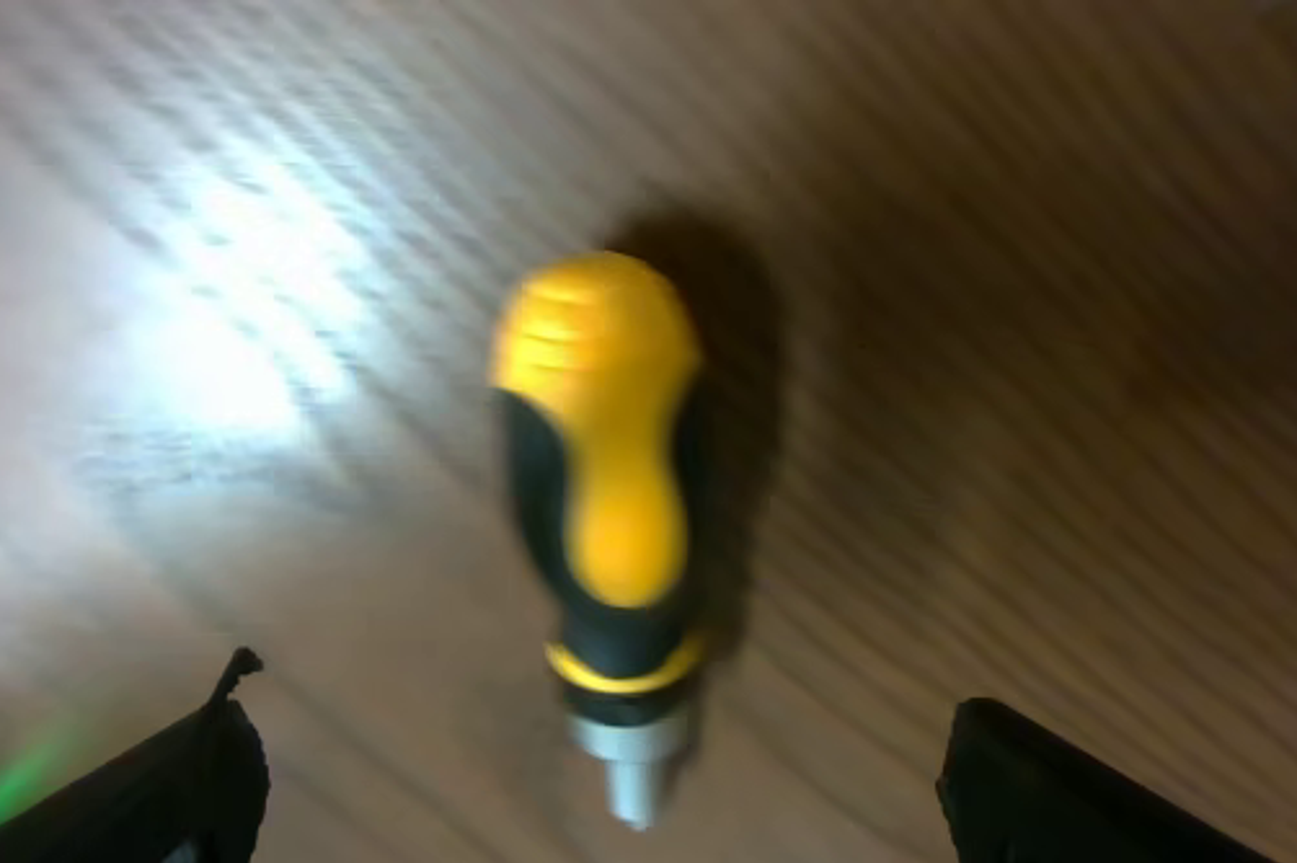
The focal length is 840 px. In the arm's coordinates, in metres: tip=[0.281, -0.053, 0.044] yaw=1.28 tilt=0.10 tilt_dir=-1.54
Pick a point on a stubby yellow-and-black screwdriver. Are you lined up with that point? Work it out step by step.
Stubby yellow-and-black screwdriver: pixel (595, 365)
Where the gripper would land: (616, 611)
Gap right in the picture: about -0.003 m
Gap up in the picture: about 0.037 m
Picture right, in the arm's axes = (cos(yaw), sin(yaw)) = (cos(1.28), sin(1.28)) = (0.287, 0.958)
Picture up, in the arm's axes = (-sin(yaw), cos(yaw)) = (-0.958, 0.287)
Move = gap right * picture right + gap up * picture up = -0.003 * (0.287, 0.958) + 0.037 * (-0.958, 0.287) = (-0.036, 0.008) m
New position = tip + move = (0.281, -0.053) + (-0.036, 0.008) = (0.245, -0.045) m
Distance to move = sqrt((-0.036)^2 + 0.008^2) = 0.037 m
Lined up (within 0.02 m)? 0.037 >= 0.02, so no
